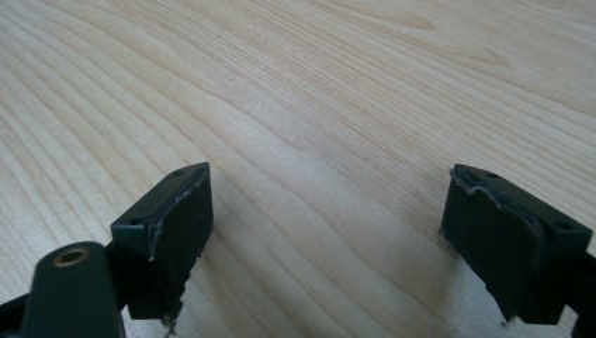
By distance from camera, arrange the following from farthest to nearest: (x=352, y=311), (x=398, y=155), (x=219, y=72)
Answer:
(x=219, y=72), (x=398, y=155), (x=352, y=311)

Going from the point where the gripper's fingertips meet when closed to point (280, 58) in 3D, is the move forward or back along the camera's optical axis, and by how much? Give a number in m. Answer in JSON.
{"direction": "forward", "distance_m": 0.027}

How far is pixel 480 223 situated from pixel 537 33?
0.128 metres

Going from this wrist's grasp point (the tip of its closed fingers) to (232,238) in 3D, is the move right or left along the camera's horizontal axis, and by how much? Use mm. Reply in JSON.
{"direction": "left", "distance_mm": 30}

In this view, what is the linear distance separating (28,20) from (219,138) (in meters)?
0.128

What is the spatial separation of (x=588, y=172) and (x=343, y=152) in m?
0.089

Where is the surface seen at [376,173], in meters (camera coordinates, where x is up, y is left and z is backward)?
(-0.002, -0.029, -0.111)

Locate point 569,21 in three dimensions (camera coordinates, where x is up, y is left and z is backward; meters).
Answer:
(0.072, -0.134, -0.149)

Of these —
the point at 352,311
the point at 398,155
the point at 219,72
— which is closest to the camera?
the point at 352,311

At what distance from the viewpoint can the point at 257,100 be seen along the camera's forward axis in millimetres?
128

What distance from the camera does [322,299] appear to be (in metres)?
0.092

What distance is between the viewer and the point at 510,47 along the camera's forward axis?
14.2 cm

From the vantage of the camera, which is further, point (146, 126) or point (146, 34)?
point (146, 34)

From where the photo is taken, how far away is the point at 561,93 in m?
0.128

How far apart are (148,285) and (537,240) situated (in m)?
0.078

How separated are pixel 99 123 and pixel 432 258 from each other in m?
0.135

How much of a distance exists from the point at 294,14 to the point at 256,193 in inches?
3.88

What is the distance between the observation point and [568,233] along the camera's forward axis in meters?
0.056

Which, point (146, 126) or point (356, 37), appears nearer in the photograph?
point (146, 126)

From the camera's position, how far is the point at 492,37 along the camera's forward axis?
0.145 meters

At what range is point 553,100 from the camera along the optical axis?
126 millimetres

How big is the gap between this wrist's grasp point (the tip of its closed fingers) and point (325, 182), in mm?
3

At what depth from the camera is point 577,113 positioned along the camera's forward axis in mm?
123

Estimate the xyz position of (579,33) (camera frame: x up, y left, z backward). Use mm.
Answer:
(65, -135, -146)

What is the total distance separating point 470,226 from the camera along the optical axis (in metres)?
0.078

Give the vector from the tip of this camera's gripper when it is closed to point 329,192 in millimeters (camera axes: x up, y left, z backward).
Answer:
(-2, -3, 4)
